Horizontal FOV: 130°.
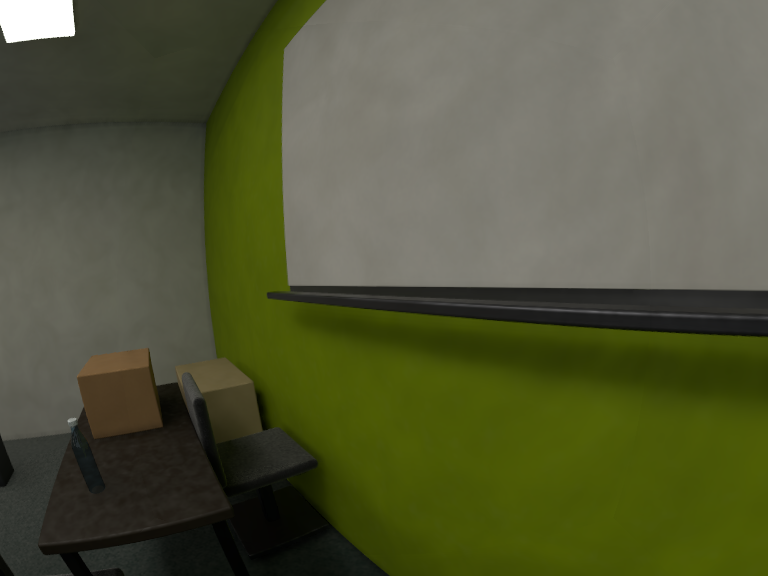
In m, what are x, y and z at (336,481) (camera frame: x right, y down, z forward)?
(-0.225, 0.917, 1.420)

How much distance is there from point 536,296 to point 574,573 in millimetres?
720

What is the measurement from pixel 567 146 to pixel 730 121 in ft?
0.996

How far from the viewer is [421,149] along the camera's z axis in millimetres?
775

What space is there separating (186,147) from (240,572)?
3.753 m

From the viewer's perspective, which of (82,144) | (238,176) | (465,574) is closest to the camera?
(465,574)

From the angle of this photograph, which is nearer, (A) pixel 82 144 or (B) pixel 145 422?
(B) pixel 145 422

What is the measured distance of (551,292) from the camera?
0.582 m

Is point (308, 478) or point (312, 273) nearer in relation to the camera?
point (312, 273)

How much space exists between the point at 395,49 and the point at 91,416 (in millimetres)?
1799

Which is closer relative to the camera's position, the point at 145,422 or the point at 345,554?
the point at 145,422

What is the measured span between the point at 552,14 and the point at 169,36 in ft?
8.217

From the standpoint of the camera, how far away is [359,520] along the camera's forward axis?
4.287 ft

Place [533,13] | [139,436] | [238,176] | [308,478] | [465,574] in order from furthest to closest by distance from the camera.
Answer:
[238,176]
[308,478]
[139,436]
[465,574]
[533,13]

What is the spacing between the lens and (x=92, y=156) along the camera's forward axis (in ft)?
7.791

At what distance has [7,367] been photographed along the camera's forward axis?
1783mm

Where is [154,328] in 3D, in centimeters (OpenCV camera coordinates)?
(-234.8, 41.4, 291.1)

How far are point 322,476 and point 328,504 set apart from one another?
0.192 metres

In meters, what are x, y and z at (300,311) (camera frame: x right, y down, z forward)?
(-0.369, 0.104, 1.469)

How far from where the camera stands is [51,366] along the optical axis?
2.142 meters

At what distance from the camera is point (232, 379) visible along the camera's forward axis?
2001mm

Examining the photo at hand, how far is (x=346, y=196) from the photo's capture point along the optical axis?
40.85 inches

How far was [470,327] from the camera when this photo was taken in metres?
0.770
